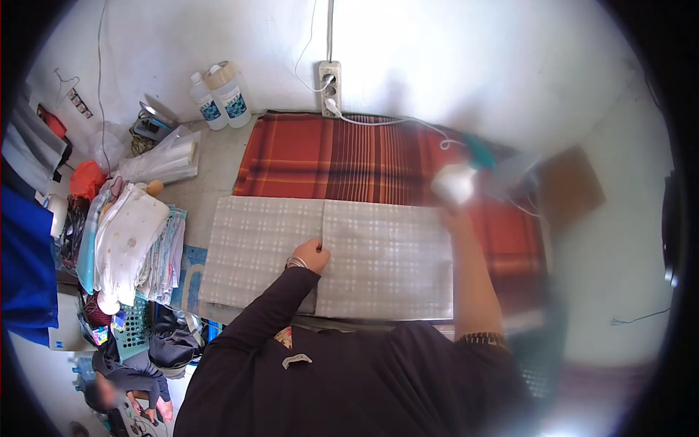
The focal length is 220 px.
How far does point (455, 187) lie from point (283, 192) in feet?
1.425

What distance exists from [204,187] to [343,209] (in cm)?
42.5

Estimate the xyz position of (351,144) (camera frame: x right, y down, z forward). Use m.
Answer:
(0.044, -0.245, 0.623)

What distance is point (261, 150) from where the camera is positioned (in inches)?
24.13

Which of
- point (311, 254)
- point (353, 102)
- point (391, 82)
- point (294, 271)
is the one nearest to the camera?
point (294, 271)

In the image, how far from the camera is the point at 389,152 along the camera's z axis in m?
0.619

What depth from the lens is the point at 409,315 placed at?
0.451 metres

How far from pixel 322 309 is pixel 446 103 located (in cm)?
69.5

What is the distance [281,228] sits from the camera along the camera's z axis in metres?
0.523

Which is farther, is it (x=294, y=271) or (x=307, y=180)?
(x=307, y=180)

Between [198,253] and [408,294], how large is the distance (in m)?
0.546

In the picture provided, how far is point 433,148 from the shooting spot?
62.6 cm

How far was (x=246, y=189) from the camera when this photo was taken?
57.6 cm

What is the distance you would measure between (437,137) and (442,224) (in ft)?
1.038

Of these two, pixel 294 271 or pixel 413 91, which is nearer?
pixel 294 271

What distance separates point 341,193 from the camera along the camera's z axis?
571 mm

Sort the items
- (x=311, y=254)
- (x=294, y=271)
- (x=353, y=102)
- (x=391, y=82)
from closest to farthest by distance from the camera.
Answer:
(x=294, y=271) < (x=311, y=254) < (x=391, y=82) < (x=353, y=102)

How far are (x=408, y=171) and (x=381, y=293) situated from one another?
34.4 centimetres

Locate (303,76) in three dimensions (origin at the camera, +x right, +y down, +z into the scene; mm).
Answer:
(-97, -440, 540)

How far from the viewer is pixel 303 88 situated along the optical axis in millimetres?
575

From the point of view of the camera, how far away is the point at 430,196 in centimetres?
57.0

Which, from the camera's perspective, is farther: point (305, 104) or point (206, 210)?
point (305, 104)

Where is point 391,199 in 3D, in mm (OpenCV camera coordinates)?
(141, -76, 572)
